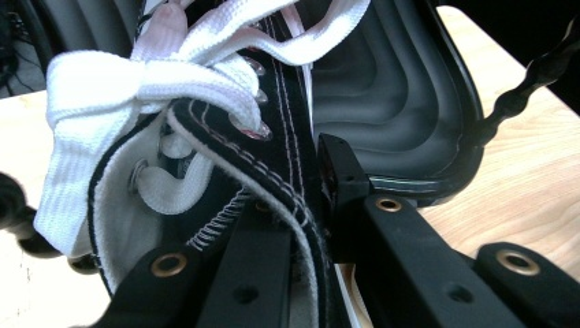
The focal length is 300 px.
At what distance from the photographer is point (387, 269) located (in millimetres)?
62

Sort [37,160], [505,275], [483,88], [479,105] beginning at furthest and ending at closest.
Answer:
1. [483,88]
2. [37,160]
3. [479,105]
4. [505,275]

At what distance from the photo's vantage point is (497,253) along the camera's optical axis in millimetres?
61

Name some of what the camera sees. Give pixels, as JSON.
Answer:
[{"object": "black canvas shoe", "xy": [274, 123]}]

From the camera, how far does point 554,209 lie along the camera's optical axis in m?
0.31

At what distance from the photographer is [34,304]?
242mm

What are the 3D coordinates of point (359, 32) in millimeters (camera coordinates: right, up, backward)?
(53, 101, -226)

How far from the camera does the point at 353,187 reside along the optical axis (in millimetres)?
82

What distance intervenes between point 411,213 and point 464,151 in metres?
0.18

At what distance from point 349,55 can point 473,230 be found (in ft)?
0.71

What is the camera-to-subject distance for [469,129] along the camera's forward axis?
8.61 inches

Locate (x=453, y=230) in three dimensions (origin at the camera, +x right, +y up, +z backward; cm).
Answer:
(16.3, -6.6, -29.6)

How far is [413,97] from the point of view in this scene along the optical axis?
0.23m

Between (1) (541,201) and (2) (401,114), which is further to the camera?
(1) (541,201)

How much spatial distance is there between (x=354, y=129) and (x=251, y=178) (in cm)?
16.9

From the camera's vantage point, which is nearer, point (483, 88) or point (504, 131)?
point (504, 131)

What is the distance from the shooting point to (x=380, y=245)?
66mm

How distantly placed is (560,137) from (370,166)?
1.028ft
